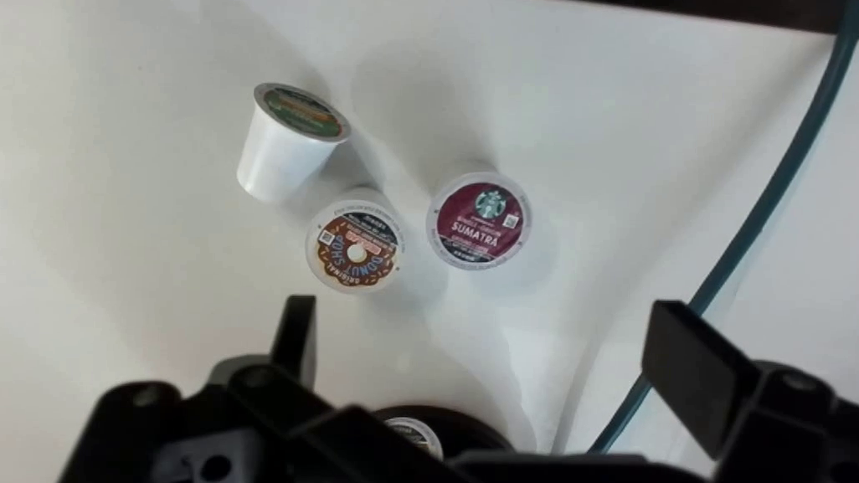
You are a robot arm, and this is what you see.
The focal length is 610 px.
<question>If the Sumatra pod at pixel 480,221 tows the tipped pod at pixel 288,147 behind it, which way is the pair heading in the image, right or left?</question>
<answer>Right.</answer>
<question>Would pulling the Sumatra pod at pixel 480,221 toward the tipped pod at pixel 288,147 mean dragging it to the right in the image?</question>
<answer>No.</answer>
